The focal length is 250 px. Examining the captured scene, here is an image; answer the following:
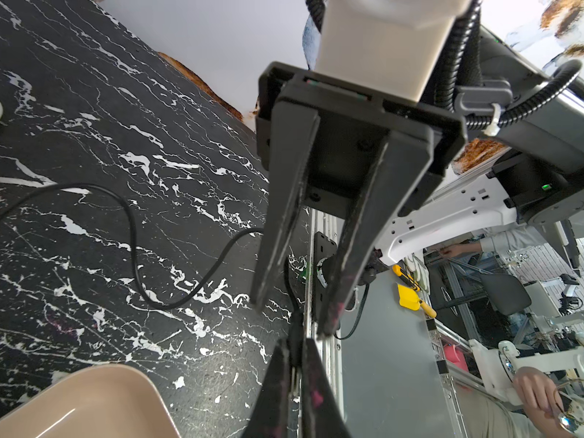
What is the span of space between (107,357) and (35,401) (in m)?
0.088

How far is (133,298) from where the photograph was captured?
0.287m

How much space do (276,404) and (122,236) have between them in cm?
32.0

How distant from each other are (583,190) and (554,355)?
78.8cm

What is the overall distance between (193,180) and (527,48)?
669 millimetres

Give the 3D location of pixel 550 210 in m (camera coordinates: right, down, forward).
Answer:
(0.311, -0.010, 0.287)

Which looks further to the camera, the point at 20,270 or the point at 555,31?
the point at 555,31

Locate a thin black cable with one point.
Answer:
[131, 243]

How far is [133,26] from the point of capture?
50.4 cm

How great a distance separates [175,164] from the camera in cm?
40.4

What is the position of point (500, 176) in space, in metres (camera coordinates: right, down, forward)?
(0.287, -0.056, 0.330)

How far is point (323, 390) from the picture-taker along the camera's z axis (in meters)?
0.070

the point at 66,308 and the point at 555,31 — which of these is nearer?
the point at 66,308

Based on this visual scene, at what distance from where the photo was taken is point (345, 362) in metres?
0.461

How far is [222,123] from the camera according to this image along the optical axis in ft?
1.729

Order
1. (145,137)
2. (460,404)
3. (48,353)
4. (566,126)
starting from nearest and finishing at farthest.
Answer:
(566,126)
(48,353)
(145,137)
(460,404)

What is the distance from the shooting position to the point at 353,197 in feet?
0.423

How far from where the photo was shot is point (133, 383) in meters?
0.207
